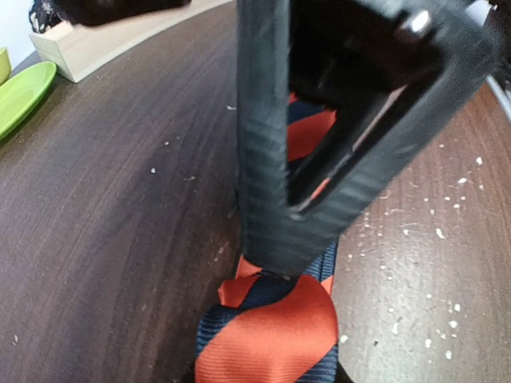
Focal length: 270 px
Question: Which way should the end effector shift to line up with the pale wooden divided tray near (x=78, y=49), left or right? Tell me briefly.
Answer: Pretty sure it's left.

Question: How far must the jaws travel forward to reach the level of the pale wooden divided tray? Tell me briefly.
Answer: 6.9 inches forward.

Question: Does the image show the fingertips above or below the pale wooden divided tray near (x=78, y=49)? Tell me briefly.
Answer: In the image, the fingertips are below the pale wooden divided tray near (x=78, y=49).

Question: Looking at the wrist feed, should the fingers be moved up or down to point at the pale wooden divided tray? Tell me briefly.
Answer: Looks like up.

